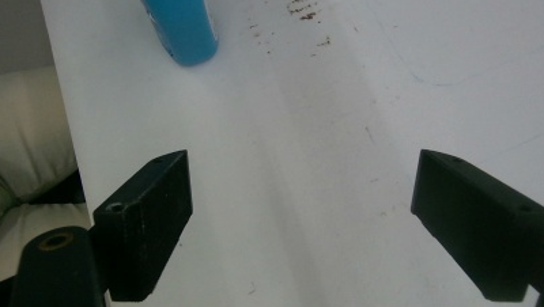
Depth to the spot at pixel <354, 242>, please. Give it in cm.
22.9 centimetres.
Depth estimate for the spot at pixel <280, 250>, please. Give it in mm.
227 millimetres.
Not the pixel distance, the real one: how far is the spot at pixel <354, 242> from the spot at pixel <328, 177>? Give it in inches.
2.1 inches.
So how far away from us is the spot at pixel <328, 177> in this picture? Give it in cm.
24.2 centimetres.
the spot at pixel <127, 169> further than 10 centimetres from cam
Yes.
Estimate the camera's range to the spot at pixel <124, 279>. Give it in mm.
69 millimetres.
